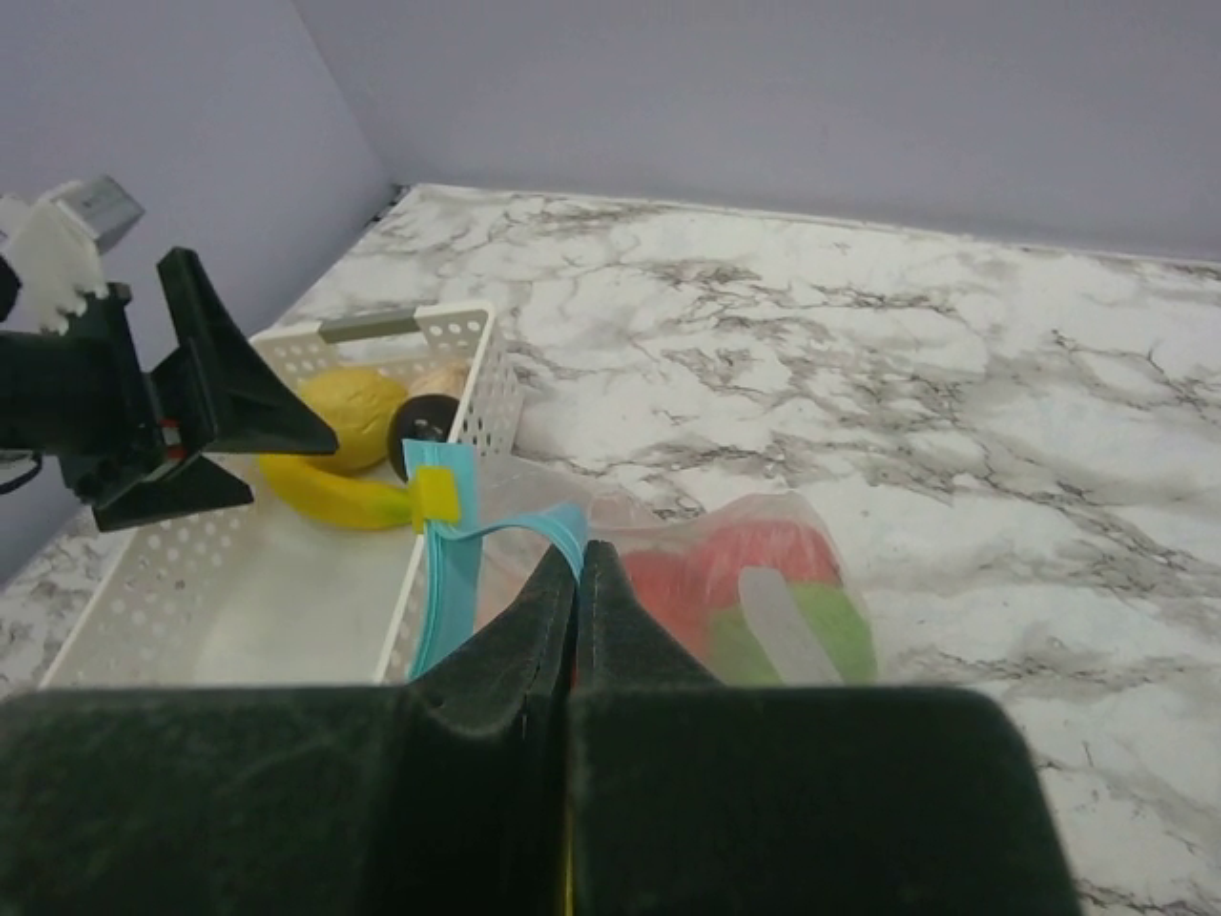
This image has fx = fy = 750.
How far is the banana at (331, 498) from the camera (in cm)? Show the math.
Actual span ≈ 3.3 cm
Edge pixels: (324, 522), (339, 475)
Apparent span = √((339 - 324)² + (522 - 475)²) = 49 px
Depth = focal length × actual span / apparent span = 750 × 3.3 / 49 = 50.5 cm
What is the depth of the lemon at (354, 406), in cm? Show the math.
Actual span ≈ 7.2 cm
Edge pixels: (348, 366), (365, 468)
Apparent span = √((365 - 348)² + (468 - 366)²) = 103 px
Depth = focal length × actual span / apparent span = 750 × 7.2 / 103 = 52.4 cm
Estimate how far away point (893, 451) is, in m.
0.45
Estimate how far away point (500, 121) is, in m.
0.71
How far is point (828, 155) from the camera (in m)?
0.57
